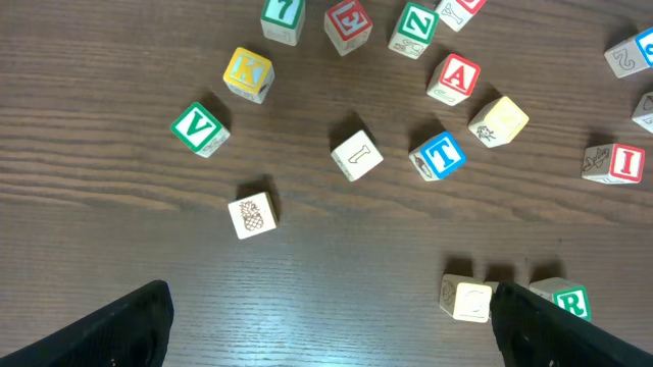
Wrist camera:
If a sheet slid horizontally across the camera's lens and covered the red-faced cube seen at [456, 72] before the white picture cube seen at [357, 156], which side did it come in from, left or right?

right

Picture a shutter sliding up over the image from the bottom. Which gets covered first: the red-faced cube seen at [456, 72] or the white picture cube seen at [357, 156]?

the white picture cube

Sweeping a vertical line from the image's left edge toward its right, would it reach the yellow-faced cube seen at [500, 121] before the white picture cube seen at [357, 156]?

no

Suppose another picture is butted against this photo's left edge. Is the red-faced cube seen at [456, 72] nearer that shared border than the opposite edge?

no

